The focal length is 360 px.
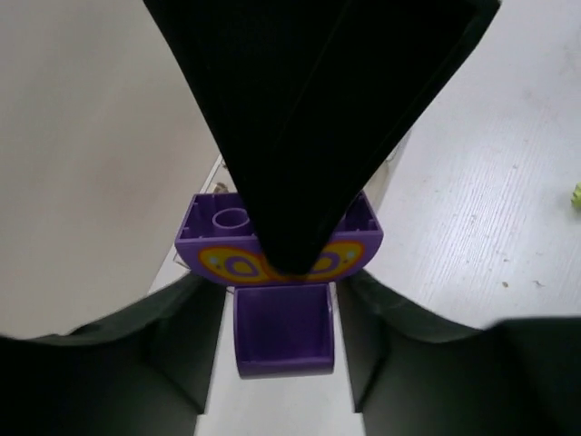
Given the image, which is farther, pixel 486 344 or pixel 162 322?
pixel 162 322

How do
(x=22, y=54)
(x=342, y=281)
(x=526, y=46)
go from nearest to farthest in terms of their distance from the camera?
(x=342, y=281) < (x=22, y=54) < (x=526, y=46)

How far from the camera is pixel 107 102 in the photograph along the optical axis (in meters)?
0.469

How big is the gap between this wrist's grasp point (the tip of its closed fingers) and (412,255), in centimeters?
29.3

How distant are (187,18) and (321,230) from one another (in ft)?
0.190

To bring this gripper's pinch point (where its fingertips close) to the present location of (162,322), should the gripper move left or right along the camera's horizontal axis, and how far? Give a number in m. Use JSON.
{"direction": "left", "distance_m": 0.024}

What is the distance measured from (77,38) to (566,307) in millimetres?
595

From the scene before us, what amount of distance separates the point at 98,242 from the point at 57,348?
0.541 metres

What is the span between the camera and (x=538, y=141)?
1.240ft

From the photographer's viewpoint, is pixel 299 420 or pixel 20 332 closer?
pixel 299 420

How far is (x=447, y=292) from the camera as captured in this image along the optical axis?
1.220 feet

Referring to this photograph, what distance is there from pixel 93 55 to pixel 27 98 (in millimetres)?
93

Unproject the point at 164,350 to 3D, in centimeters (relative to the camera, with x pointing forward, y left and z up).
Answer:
(7.8, 2.8, -2.8)

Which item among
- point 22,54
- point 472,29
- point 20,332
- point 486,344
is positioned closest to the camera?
point 486,344

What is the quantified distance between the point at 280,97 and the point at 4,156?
1.515 feet

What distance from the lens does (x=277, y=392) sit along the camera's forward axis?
1.407ft

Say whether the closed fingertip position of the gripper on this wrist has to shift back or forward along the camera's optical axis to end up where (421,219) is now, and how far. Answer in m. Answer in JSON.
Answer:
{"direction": "forward", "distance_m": 0.265}

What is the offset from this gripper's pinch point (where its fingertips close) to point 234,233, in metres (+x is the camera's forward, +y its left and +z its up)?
(-0.040, 0.012, 0.013)

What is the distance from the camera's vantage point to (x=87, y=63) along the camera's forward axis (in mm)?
437

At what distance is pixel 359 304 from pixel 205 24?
0.244ft

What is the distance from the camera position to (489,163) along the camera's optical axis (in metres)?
0.396

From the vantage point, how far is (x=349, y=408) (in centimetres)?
38.0

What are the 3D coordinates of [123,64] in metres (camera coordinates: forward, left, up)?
(0.471, 0.226, 0.212)

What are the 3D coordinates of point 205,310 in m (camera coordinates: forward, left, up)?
(0.113, 0.028, -0.028)

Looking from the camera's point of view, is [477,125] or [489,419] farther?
[477,125]

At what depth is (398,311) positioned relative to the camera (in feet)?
0.279

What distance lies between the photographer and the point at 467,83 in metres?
0.445
